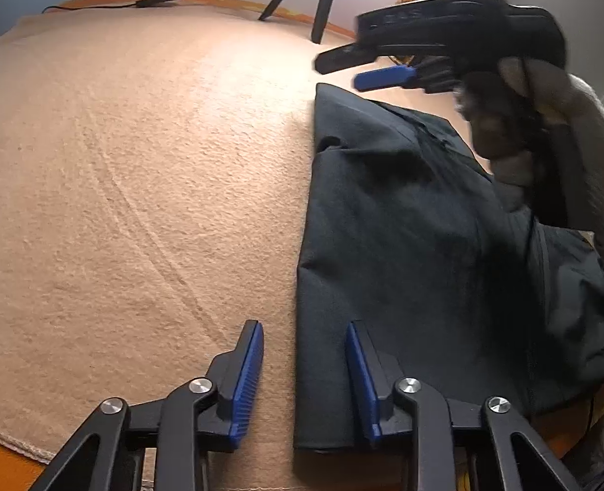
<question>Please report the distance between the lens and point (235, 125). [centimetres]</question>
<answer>About 19.1 centimetres.</answer>
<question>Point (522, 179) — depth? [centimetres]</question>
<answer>About 13.9 centimetres.</answer>
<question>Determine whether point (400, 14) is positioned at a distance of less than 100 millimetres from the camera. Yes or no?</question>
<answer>No.</answer>
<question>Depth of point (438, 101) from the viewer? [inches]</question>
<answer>About 14.7 inches.</answer>
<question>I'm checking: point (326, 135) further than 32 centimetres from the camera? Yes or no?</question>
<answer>No.</answer>
